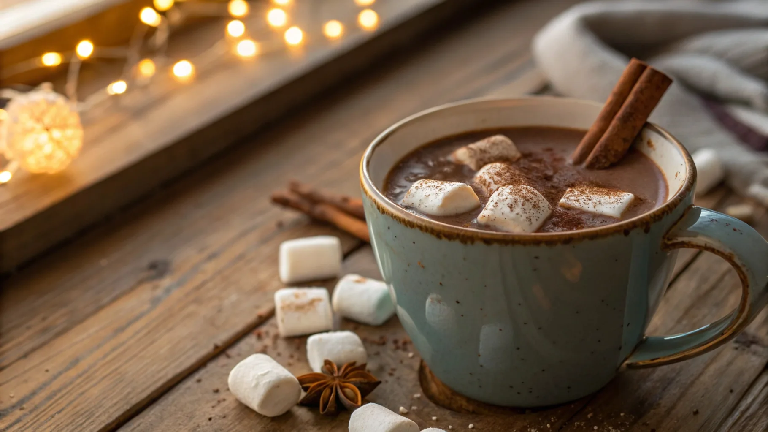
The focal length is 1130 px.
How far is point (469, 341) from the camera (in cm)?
33.9
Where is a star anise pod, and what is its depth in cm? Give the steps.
Location: (337, 387)
Edges: (298, 401), (380, 381)
Apparent size = sqrt((380 - 298)**2 + (401 - 381)**2) = 84 px
Real size ~ 2.7 cm
Depth = focal length * real size / apparent size = 1130 * 2.7 / 84 = 36.3 cm
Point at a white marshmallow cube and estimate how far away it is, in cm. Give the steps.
Location: (515, 210)
Edges: (480, 213), (551, 207)
Apparent size = sqrt((551 - 480)**2 + (213 - 207)**2) = 71 px
Real size ~ 2.1 cm
Depth = focal length * real size / apparent size = 1130 * 2.1 / 71 = 33.4 cm
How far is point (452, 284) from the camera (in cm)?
32.7
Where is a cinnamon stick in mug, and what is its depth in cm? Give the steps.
Location: (609, 110)
Edges: (574, 164), (640, 61)
Apparent size = sqrt((640 - 574)**2 + (164 - 61)**2) = 122 px
Real size ~ 4.1 cm
Depth = focal length * real size / apparent size = 1130 * 4.1 / 122 = 38.0 cm
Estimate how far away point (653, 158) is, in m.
0.365
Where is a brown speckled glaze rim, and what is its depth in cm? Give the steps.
Location: (512, 237)
Edges: (362, 188), (682, 200)
Apparent size = sqrt((682 - 362)**2 + (200 - 188)**2) = 320 px
Real size ~ 9.1 cm
Depth = focal length * real size / apparent size = 1130 * 9.1 / 320 = 32.1 cm
